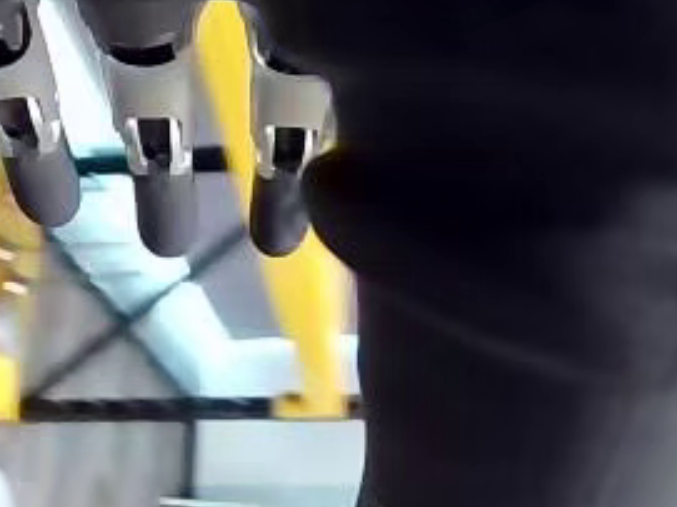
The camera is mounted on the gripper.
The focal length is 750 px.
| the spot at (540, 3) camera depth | 56 millimetres |
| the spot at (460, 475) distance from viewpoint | 76 millimetres |
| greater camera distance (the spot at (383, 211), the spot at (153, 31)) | The spot at (153, 31) |
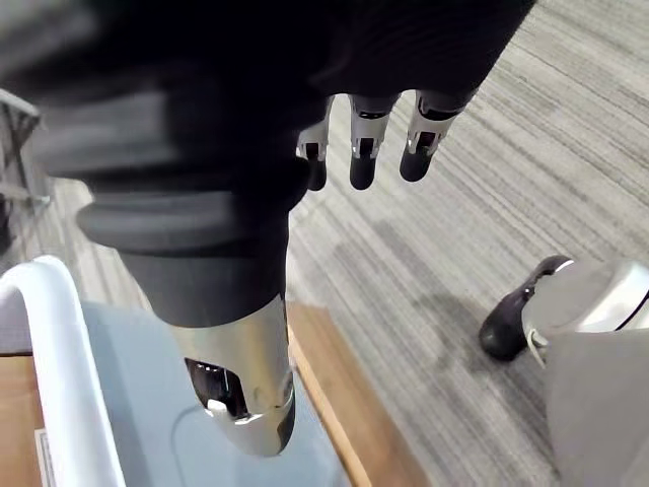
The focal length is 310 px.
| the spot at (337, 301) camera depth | 624 millimetres |
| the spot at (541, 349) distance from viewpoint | 258 millimetres |
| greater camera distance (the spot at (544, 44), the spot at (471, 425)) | The spot at (544, 44) |
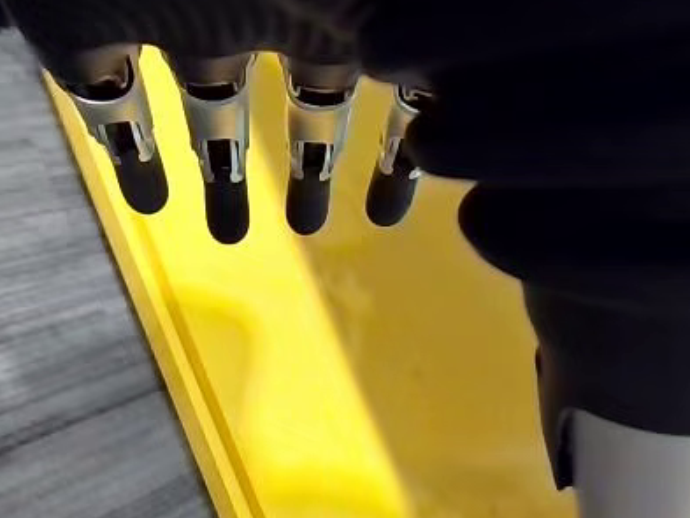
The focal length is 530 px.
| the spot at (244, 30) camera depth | 77 millimetres |
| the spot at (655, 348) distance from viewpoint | 63 millimetres |
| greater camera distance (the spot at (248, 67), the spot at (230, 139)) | The spot at (230, 139) |
